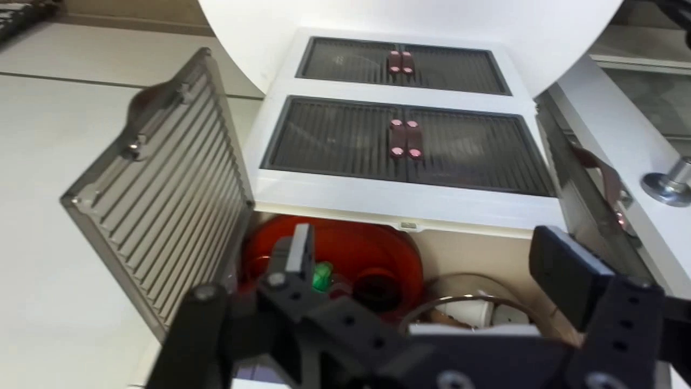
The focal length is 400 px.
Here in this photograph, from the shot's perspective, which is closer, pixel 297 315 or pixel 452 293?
pixel 297 315

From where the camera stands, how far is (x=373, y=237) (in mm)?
518

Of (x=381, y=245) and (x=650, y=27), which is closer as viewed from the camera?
(x=381, y=245)

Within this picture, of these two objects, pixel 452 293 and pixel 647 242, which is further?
pixel 647 242

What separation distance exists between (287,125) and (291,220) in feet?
0.60

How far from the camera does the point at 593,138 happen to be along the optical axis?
924 millimetres

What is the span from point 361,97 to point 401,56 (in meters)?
0.19

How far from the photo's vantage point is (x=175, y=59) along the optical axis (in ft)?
4.25

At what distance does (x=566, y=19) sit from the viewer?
2.688ft

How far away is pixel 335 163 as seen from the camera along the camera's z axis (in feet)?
1.77

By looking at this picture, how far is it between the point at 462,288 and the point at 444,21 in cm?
58.4

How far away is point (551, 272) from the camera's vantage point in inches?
5.76

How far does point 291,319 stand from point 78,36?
5.590 ft

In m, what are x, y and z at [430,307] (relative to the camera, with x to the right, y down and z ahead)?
(0.114, 0.152, 0.536)

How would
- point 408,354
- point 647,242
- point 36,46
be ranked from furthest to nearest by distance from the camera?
point 36,46 > point 647,242 > point 408,354

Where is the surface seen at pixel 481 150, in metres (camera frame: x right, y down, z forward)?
(0.196, -0.065, 0.571)

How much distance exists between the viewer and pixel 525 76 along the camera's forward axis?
0.91 meters

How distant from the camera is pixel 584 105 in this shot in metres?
1.03

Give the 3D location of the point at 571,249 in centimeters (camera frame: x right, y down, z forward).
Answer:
(7.8, 1.9, 13.7)

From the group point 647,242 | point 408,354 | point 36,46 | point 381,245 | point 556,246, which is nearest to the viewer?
point 408,354

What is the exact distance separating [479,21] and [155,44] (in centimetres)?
109.2

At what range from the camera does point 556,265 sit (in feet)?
0.47

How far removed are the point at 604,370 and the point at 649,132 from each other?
1.11 m
